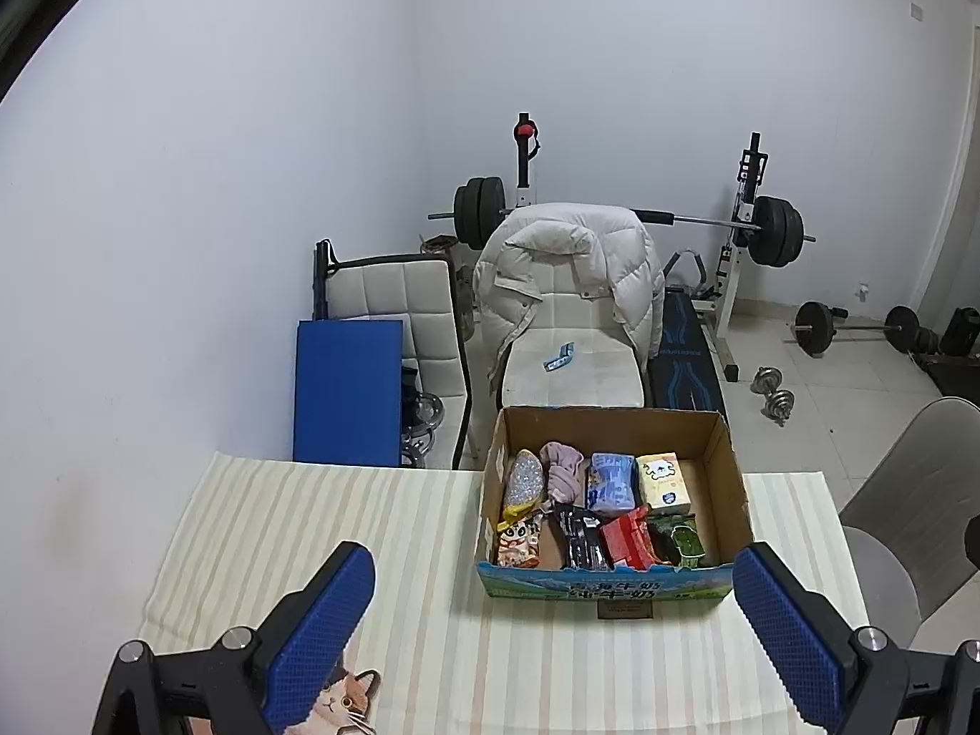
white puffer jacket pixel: (634, 269)
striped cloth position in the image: (549, 660)
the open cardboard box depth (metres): 0.582
